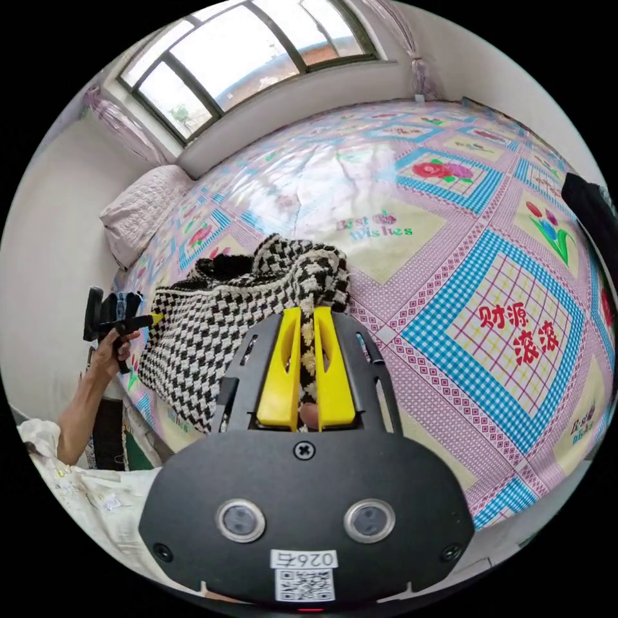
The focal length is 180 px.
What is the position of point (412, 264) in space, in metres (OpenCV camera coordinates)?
(0.142, -0.068, 0.221)

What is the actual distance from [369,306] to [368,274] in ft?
0.159

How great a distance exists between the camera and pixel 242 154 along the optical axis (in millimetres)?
1091

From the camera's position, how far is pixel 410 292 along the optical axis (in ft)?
0.684

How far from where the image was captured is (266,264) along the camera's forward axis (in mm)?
280

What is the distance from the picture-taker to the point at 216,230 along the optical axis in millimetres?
541

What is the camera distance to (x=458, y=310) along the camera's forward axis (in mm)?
176

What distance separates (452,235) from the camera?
212mm

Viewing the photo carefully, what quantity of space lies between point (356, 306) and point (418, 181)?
32.0 cm

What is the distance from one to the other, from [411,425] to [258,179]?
871 mm

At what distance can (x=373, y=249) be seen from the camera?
255 millimetres

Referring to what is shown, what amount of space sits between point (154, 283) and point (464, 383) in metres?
1.039

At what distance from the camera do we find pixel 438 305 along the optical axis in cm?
18.8

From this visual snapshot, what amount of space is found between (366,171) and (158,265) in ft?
3.339

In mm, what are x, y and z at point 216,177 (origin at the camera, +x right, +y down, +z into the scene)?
(-708, -1033, 1044)

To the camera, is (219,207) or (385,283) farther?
(219,207)

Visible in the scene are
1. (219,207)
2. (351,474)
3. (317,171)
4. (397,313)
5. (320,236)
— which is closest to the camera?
(351,474)

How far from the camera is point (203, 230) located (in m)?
0.600

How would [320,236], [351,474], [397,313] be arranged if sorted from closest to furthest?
[351,474] < [397,313] < [320,236]

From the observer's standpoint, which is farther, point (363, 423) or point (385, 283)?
point (385, 283)

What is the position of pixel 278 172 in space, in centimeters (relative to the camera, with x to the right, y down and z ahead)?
(-11.8, -53.1, 56.1)

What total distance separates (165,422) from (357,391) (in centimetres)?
49.2

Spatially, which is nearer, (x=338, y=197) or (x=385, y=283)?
(x=385, y=283)
